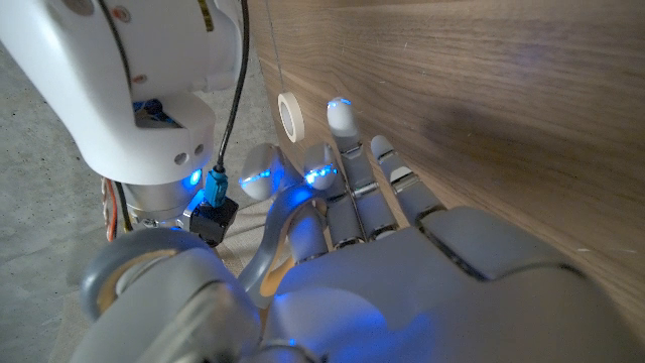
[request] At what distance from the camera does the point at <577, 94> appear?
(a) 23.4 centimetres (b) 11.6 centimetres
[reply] (b)
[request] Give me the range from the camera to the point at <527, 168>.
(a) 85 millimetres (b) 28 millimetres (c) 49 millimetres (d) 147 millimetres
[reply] (d)
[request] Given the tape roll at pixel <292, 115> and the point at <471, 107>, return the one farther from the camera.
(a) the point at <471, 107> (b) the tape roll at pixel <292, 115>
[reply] (b)
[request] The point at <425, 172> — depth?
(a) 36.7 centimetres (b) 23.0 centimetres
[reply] (b)
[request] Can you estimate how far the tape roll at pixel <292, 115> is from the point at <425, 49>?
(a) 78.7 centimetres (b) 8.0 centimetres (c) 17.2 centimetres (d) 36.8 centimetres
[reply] (d)
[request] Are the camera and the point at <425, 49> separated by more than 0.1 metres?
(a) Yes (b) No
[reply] (a)
